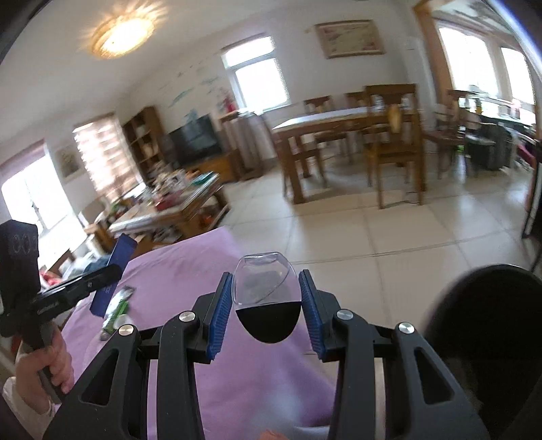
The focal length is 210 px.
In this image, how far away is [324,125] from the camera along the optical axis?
1600 millimetres

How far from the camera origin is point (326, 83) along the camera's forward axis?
2.55 meters

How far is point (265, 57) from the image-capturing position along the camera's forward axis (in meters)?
2.54

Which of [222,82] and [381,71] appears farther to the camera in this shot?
[222,82]

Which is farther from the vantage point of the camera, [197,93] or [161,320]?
[197,93]

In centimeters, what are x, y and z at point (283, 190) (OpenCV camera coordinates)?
(19.7, -41.9, 236.0)

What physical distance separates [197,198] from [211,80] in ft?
8.20

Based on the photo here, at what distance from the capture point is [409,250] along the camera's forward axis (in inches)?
43.33

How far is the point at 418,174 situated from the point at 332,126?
85.0cm

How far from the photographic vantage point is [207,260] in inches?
15.49

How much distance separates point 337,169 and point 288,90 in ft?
4.98

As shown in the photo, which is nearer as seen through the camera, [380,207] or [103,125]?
[380,207]

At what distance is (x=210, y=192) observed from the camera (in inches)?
85.53

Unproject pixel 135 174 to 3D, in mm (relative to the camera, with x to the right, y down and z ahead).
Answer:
(-2817, -1147, 3796)

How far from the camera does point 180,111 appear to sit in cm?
336.1

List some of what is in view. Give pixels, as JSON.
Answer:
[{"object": "small clear plastic cup", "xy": [266, 288]}, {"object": "big black round bin", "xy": [491, 338]}]

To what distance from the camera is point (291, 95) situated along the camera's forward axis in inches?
110.53

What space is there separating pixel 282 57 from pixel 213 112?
154.3 cm
